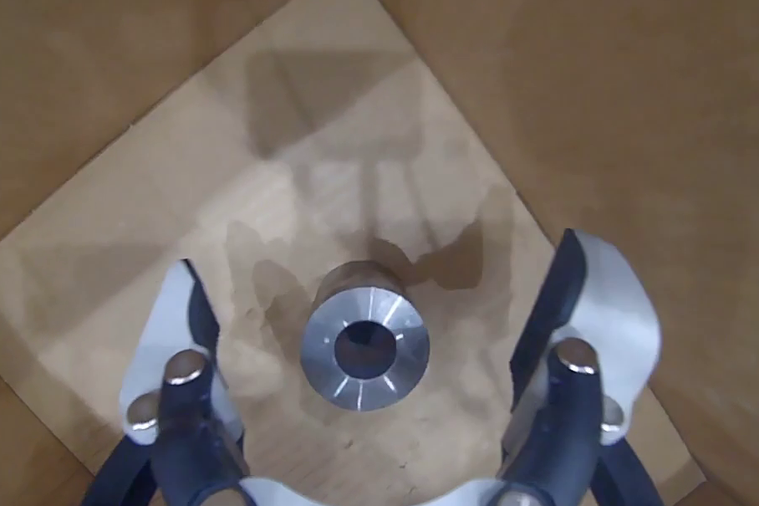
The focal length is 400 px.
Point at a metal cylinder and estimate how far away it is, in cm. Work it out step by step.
Location: (364, 339)
Opposite edges: (305, 373), (413, 305)
Span in pixels = sqrt((413 - 305)^2 + (373 - 305)^2) = 128 px
Actual span: about 3.7 cm
Depth = focal length * actual span / span in pixels = 400 * 3.7 / 128 = 11.6 cm
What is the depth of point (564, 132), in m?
0.105
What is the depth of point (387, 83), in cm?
16.0
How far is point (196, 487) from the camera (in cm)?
6.4
